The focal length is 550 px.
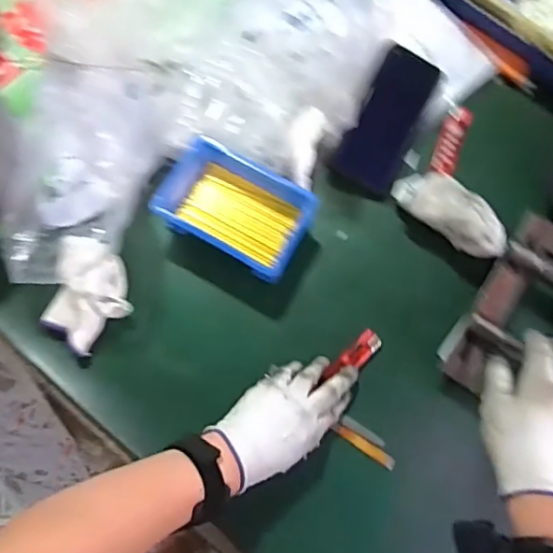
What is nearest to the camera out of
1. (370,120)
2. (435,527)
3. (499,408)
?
(499,408)

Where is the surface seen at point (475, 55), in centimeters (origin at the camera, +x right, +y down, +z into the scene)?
(24.0, -26.6, 65.8)

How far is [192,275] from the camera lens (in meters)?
0.61

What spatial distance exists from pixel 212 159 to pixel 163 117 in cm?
6.8

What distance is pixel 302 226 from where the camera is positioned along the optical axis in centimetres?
56.5

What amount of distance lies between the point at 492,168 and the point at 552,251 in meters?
0.16

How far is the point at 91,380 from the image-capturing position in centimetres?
58.1

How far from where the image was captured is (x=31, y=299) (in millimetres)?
586

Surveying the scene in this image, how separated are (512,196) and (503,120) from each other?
0.326 feet

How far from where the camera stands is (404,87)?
627 millimetres

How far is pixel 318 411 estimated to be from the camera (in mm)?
518

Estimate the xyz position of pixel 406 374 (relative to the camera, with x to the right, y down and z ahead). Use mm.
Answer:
(140, 104, 586)

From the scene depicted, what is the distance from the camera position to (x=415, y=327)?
1.941 ft

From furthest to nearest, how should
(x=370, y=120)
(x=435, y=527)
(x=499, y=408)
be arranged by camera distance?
(x=370, y=120) → (x=435, y=527) → (x=499, y=408)

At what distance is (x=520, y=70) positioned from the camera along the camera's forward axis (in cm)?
64.8

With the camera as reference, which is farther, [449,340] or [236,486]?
[449,340]

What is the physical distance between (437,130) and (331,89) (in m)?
0.14

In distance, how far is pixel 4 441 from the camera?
1.34 metres

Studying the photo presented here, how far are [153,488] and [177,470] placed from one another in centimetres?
2.3

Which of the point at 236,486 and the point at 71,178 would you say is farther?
the point at 71,178

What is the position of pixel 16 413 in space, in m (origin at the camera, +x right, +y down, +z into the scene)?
(-0.638, 0.336, 1.364)

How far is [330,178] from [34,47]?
41.2cm

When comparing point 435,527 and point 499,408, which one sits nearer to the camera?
point 499,408
